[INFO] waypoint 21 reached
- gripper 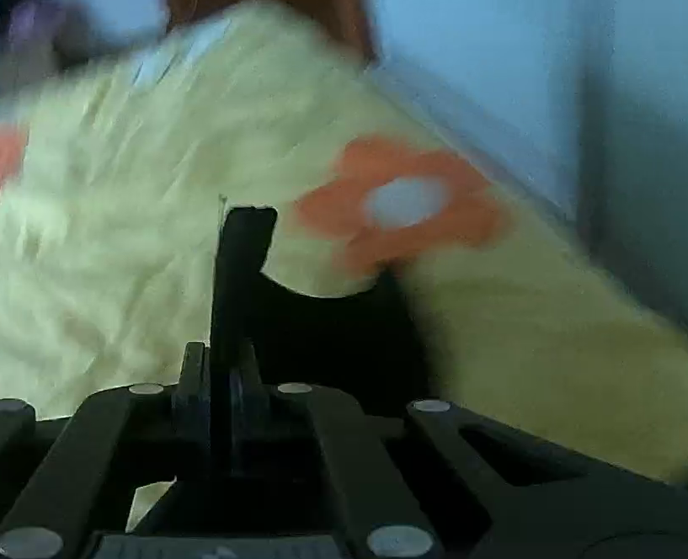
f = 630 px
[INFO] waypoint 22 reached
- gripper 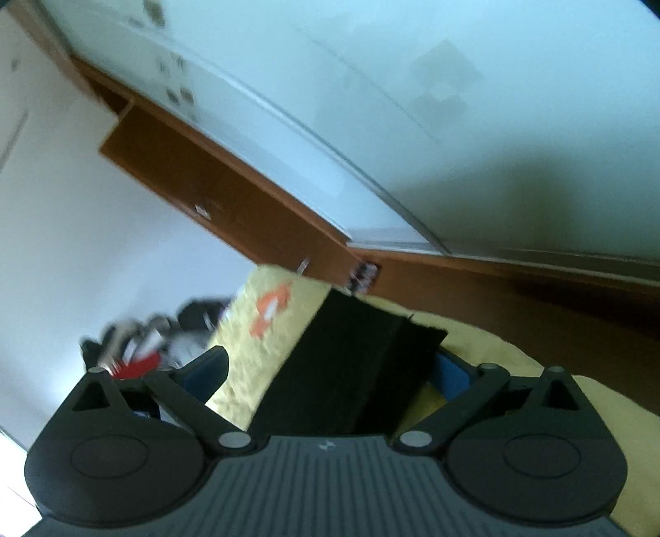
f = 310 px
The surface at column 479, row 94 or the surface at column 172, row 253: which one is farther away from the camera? The surface at column 172, row 253.
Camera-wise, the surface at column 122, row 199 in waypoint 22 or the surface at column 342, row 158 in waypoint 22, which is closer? The surface at column 342, row 158 in waypoint 22.
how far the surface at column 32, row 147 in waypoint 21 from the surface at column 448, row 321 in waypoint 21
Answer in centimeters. About 31.9 cm.
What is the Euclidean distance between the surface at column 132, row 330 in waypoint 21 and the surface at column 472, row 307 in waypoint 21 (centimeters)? About 13.1 cm.
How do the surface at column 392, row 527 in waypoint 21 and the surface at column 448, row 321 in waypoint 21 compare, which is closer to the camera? The surface at column 392, row 527 in waypoint 21.
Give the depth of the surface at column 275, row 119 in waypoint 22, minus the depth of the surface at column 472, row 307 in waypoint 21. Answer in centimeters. 49.5 cm.
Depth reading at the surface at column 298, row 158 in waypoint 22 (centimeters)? About 89.4 cm.
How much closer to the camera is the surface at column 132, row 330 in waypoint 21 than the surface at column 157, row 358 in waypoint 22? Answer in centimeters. 162.0 cm.
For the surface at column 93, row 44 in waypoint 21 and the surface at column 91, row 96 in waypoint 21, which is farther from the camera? The surface at column 93, row 44 in waypoint 21.
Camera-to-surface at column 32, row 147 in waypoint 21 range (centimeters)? About 38.7 cm.
